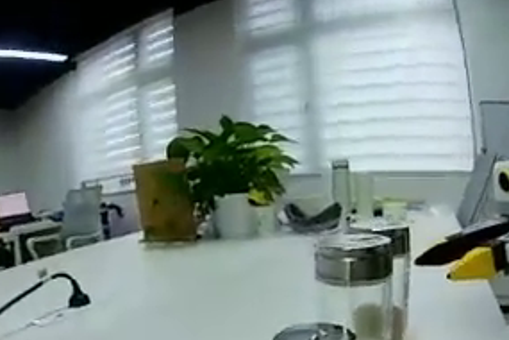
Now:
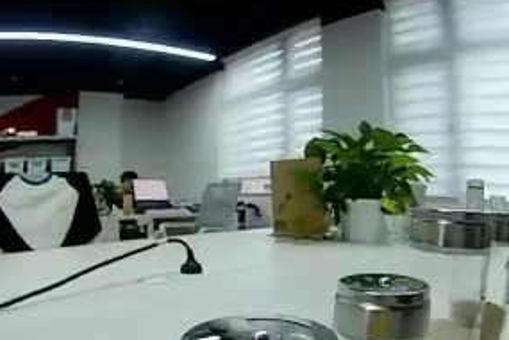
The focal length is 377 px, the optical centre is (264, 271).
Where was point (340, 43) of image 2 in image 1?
[193, 32]
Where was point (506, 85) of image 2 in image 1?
[363, 60]
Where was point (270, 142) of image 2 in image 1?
[126, 138]
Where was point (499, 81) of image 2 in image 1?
[356, 57]
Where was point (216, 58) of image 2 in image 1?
[68, 57]
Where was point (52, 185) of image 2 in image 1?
out of view
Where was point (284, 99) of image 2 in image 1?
[138, 93]
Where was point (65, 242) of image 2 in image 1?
out of view
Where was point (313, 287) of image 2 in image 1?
[203, 301]
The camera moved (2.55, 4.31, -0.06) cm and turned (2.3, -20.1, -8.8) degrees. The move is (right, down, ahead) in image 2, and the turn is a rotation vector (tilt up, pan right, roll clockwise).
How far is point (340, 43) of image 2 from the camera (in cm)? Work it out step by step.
In image 1: (193, 32)
Lens distortion: too large to triangulate
Depth ≈ 278.8 cm
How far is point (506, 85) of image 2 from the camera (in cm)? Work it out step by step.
In image 1: (363, 60)
Lens distortion: too large to triangulate
Depth ≈ 187.5 cm
